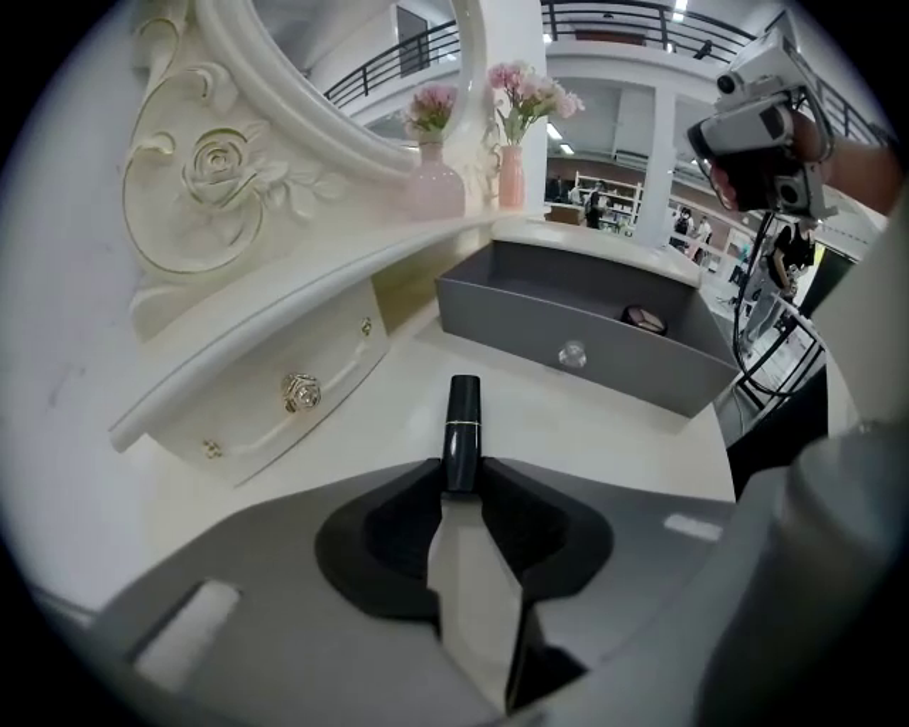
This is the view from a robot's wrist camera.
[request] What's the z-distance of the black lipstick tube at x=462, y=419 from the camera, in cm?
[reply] 12.0 centimeters
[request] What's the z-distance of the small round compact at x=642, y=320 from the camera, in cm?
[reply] 17.4 centimeters
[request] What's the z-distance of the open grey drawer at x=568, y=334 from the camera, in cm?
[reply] 14.0 centimeters
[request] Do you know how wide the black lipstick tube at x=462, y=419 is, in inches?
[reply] 0.8 inches
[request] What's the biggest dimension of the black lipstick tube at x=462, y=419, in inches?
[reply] 2.7 inches
